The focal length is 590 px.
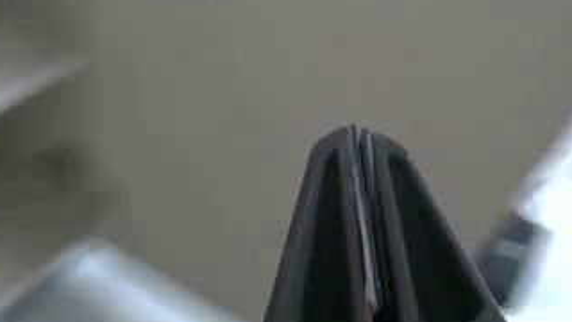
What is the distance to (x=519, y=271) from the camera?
3.164ft

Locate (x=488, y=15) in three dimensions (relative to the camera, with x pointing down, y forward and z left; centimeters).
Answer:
(-8.5, 33.8, -11.9)

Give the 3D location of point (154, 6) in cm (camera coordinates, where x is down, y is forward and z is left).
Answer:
(-11.3, 43.5, 9.5)

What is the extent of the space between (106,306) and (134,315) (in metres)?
0.038

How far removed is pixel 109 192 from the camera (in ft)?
2.035

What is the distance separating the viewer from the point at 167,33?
17.54 inches

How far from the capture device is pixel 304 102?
0.434 metres

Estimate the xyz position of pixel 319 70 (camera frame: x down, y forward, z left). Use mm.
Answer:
(-63, 410, -24)

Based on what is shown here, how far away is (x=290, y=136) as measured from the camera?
0.464 m

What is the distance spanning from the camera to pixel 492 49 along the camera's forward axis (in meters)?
0.350

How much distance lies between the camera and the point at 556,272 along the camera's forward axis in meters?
1.014

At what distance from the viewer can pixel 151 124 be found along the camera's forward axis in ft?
1.714

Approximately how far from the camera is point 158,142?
53.4cm
